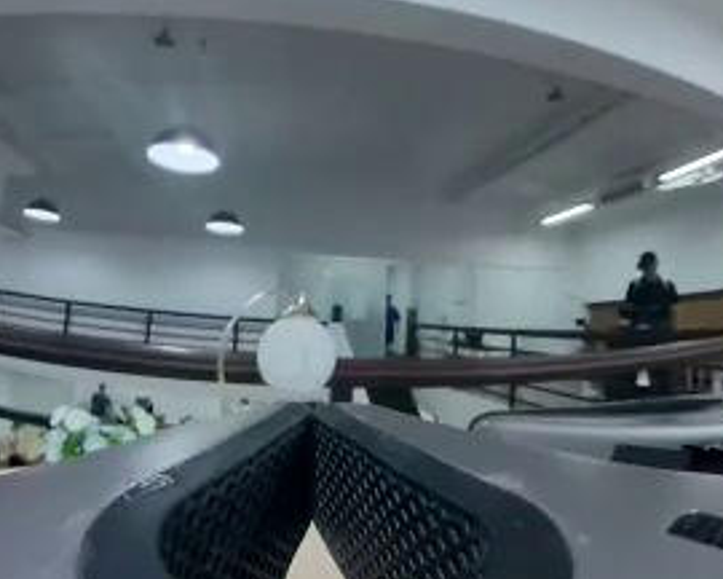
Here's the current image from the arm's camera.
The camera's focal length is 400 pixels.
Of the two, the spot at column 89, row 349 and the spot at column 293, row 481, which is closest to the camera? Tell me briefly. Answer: The spot at column 293, row 481 is nearer.
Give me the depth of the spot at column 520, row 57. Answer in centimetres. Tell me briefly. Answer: 139.5cm from the camera.
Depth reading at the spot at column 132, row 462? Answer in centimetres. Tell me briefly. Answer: Looks like 7.6cm.
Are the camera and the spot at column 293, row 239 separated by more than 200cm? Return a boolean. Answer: True
